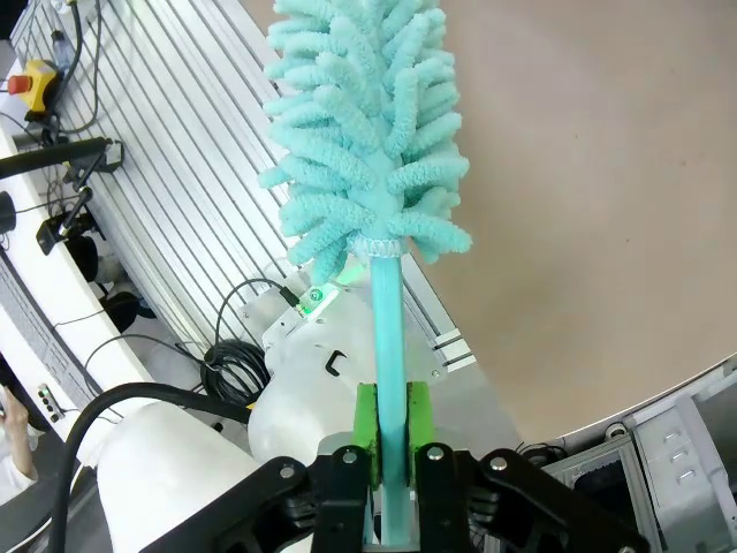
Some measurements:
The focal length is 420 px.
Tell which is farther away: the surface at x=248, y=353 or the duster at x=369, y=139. The surface at x=248, y=353.
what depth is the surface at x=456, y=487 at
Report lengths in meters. 0.089 m.
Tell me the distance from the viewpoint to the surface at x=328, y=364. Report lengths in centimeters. 42.3 cm.
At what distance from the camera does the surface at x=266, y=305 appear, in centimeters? 59.4 cm.
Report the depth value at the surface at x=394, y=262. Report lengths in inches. 4.8 in.
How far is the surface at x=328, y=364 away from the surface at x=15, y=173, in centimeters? 41.7 cm.
